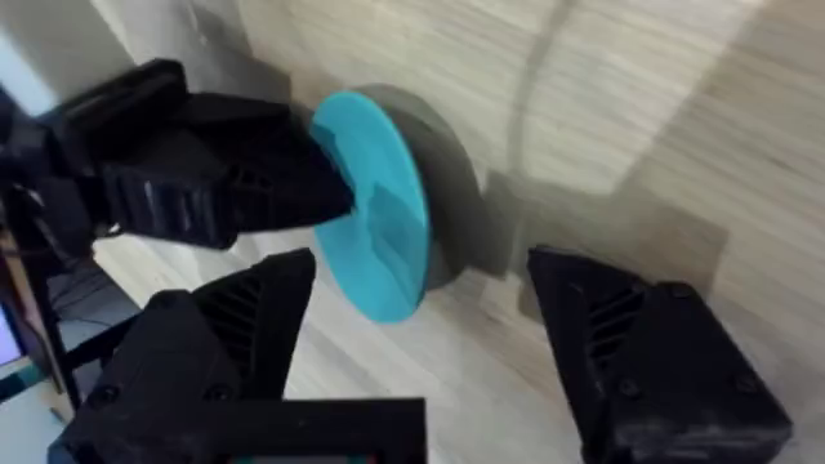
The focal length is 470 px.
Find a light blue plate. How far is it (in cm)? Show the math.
Position in the image: (374, 240)
Opposite edges: (366, 98), (377, 321)
Span in pixels = √((377 − 366)² + (321 − 98)²) = 223 px
Real span ≈ 11.2 cm
Depth = focal length × real span ÷ span in pixels = 470 × 11.2 ÷ 223 = 23.6 cm
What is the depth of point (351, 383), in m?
0.34
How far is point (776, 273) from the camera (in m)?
0.15
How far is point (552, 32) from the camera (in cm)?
16.9
